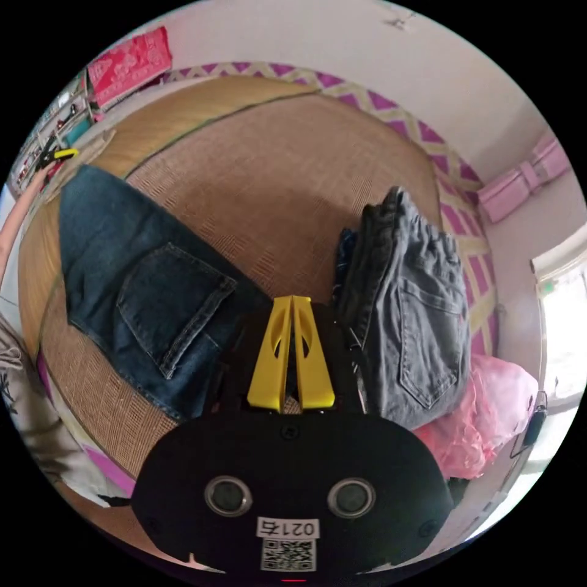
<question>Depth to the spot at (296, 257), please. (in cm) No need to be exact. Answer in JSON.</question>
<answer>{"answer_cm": 30}</answer>
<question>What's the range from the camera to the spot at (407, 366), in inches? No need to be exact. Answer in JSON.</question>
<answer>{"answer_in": 7}</answer>
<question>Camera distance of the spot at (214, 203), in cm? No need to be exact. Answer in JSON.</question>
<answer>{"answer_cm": 29}</answer>
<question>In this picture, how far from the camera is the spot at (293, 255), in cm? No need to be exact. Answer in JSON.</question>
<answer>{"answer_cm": 30}</answer>
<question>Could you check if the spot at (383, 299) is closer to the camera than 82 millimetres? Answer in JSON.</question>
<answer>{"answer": false}</answer>
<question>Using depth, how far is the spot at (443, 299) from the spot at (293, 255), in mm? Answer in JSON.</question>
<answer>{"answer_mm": 268}</answer>
